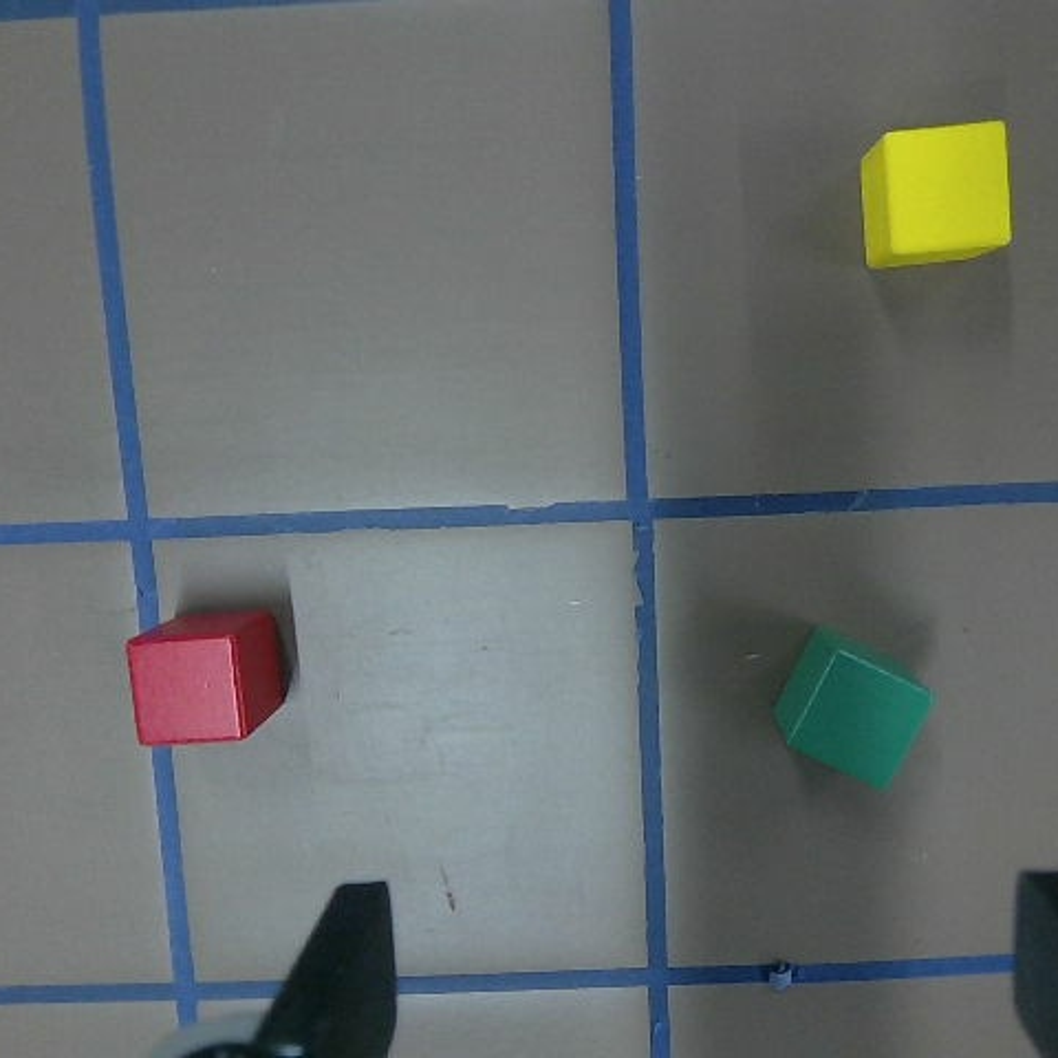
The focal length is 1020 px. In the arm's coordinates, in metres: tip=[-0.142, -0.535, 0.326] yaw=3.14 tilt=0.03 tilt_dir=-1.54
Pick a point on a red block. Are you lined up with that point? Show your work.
Red block: pixel (206, 671)
Where the gripper would land: (648, 594)
Gap right in the image ≈ -0.192 m
Gap up in the image ≈ -0.021 m
Image right, in the arm's axes = (cos(yaw), sin(yaw)) = (cos(3.14), sin(3.14)) = (-1.000, 0.002)
Image up, in the arm's axes = (-sin(yaw), cos(yaw)) = (-0.002, -1.000)
Move = gap right * image right + gap up * image up = -0.192 * (-1.000, 0.002) + (-0.021) * (-0.002, -1.000) = (0.192, 0.021) m
New position = tip + move = (-0.142, -0.535) + (0.192, 0.021) = (0.050, -0.514) m
Distance to move = sqrt(0.192^2 + 0.021^2) = 0.193 m
Lined up (within 0.02 m)? 0.193 >= 0.02, so no
